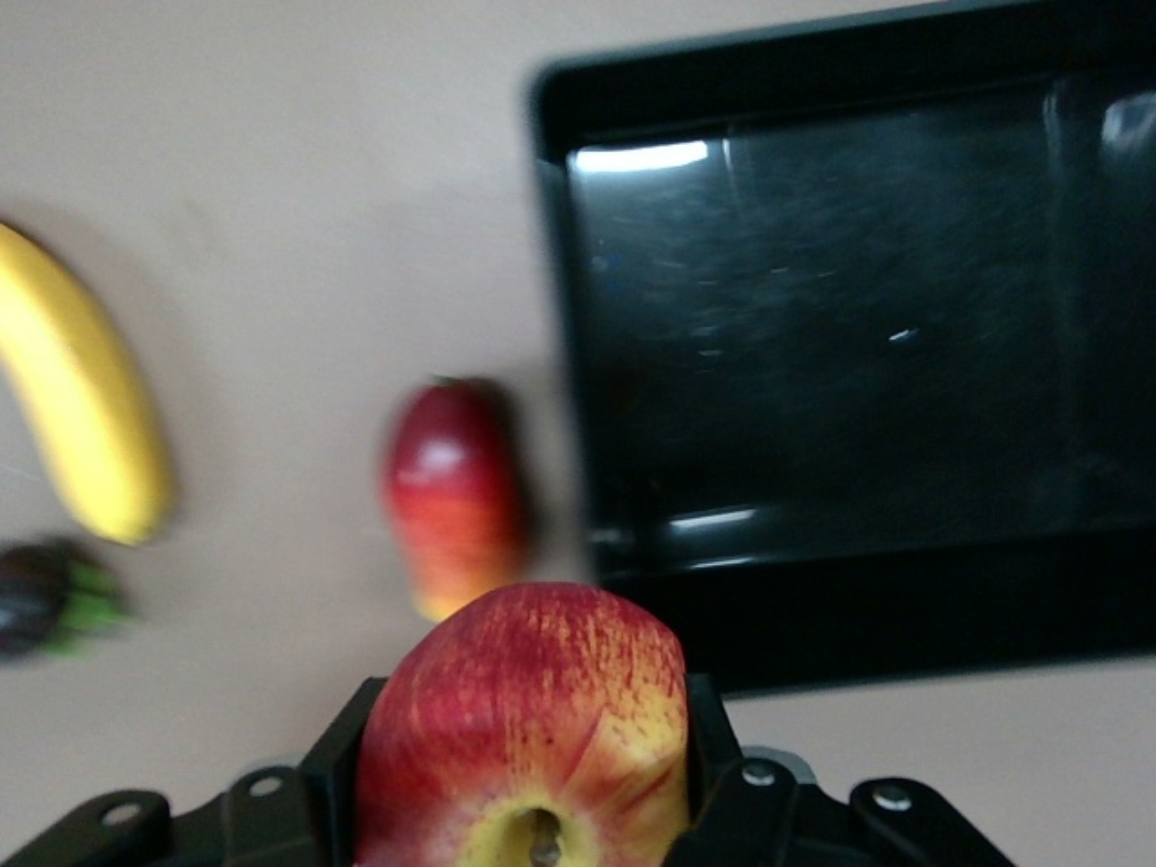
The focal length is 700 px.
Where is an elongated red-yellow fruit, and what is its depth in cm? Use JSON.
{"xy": [456, 492], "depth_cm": 29.9}
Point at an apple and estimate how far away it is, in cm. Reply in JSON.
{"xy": [524, 723], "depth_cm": 13.3}
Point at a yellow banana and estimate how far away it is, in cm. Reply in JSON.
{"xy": [82, 407], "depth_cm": 32.1}
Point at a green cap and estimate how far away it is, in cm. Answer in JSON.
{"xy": [87, 605], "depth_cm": 35.7}
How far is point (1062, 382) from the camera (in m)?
0.33
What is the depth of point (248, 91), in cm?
31.1
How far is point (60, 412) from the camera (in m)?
0.32
